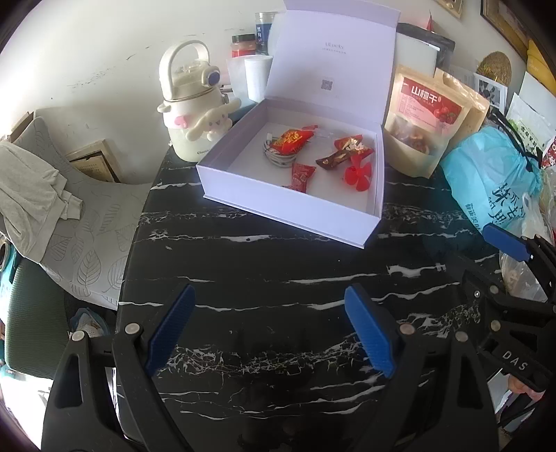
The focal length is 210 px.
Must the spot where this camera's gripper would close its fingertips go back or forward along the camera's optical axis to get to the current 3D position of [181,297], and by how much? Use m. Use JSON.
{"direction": "back", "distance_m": 0.035}

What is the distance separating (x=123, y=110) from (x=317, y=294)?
2.579ft

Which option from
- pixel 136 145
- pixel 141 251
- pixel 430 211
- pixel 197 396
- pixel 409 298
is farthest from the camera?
pixel 136 145

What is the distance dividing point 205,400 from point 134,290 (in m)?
0.151

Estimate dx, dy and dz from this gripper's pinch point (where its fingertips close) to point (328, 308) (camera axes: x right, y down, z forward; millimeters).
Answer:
(60, 54, 74)

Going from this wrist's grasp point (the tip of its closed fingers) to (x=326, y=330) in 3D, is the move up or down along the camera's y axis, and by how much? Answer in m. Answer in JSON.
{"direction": "down", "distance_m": 0.073}

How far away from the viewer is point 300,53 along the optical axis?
303mm

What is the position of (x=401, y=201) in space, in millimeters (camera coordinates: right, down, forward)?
(202, -35, 287)

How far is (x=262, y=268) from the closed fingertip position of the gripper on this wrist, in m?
0.103

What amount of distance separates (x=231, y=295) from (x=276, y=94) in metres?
0.349

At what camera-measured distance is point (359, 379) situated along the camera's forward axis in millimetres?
158

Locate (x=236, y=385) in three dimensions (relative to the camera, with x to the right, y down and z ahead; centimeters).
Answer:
(-3.4, 15.6, 16.0)

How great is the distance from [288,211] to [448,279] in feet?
0.803

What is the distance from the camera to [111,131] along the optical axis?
0.577m

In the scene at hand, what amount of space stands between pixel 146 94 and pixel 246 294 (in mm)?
671

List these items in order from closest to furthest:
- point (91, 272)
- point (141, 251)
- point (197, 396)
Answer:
point (197, 396), point (141, 251), point (91, 272)

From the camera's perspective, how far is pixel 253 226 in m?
0.263

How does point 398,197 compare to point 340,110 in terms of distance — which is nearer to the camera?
point 398,197

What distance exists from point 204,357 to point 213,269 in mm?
99

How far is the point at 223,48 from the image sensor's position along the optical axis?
16.75 inches

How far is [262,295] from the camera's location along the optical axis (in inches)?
8.46

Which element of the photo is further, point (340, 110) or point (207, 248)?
point (340, 110)

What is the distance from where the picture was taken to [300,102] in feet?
1.123

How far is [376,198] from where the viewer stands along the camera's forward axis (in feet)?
0.782

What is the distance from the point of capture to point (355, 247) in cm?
24.5

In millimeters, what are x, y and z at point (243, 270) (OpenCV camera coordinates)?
(-31, 52, 231)

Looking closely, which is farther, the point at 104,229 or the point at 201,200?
the point at 104,229
